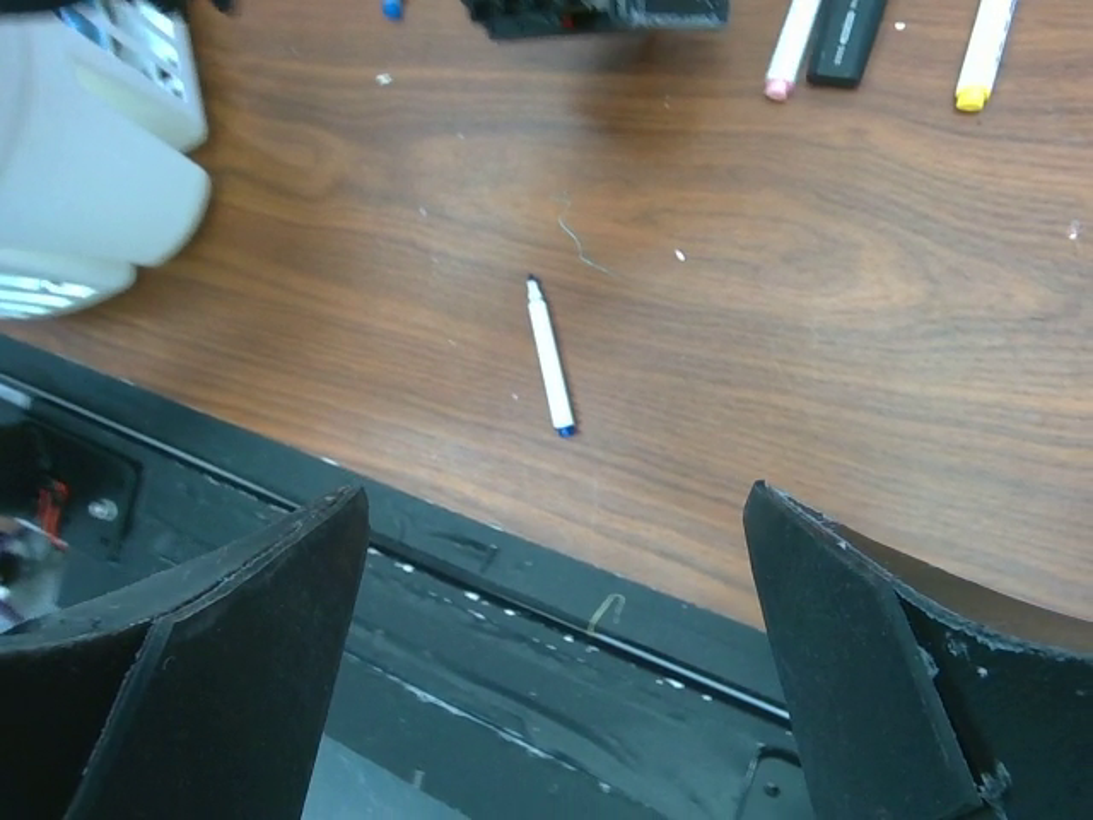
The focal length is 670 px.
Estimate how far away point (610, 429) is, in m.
0.341
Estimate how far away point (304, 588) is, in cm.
11.3
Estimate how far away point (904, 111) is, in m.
0.300
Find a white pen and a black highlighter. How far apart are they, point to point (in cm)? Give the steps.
White pen: pixel (559, 405), depth ≈ 34.3 cm
Black highlighter: pixel (856, 38), depth ≈ 29.6 cm
Difference across the image ≈ 21.0 cm
Depth difference = 34.3 - 29.6 = 4.7 cm
Distance = √(difference across the image² + depth difference²) = √(21.0² + 4.7²) = 21.5 cm
